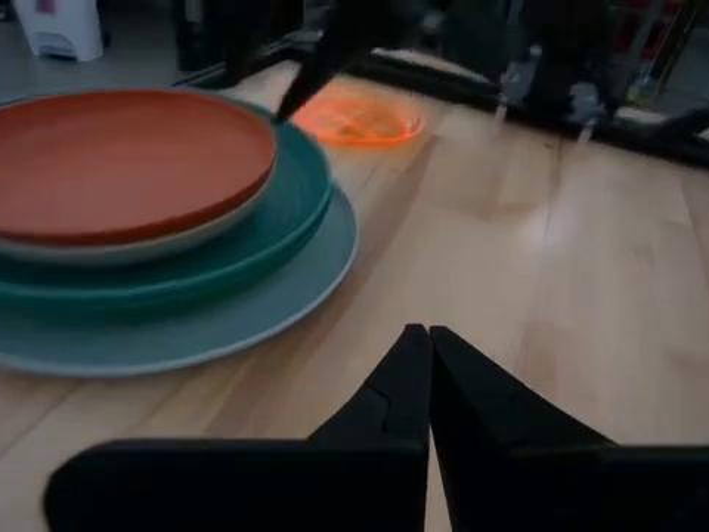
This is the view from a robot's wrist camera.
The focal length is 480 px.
How far from the camera would you say the spot at [22, 404] is in millimeters? A rough figure will do. Digits only.
235
Camera distance of the spot at [36, 311] in millimeters? A rough figure will do. Digits only.
240
I'd like the distance from the camera to the spot at [596, 141]. Answer in millimeters. A rough figure will do. Digits only.
581
Which one is closer up, the spot at [28, 55] or the spot at [257, 393]?
spot at [257, 393]
Looking at this photo, what's the depth of the spot at [420, 203] in millimeters? A rough figure will do. Digits only.
419
Check whether the distance from the camera to the spot at [426, 336] exceeds 70 millimeters.
Yep.
How far are the spot at [596, 141] and the spot at [28, 55] from each other in millimeters? A rough figure will do. Digits only.
3348
Work out how far the spot at [426, 336] is from the spot at [22, 404]. Answer in millimeters. A rough figure will do. Digits only.
225
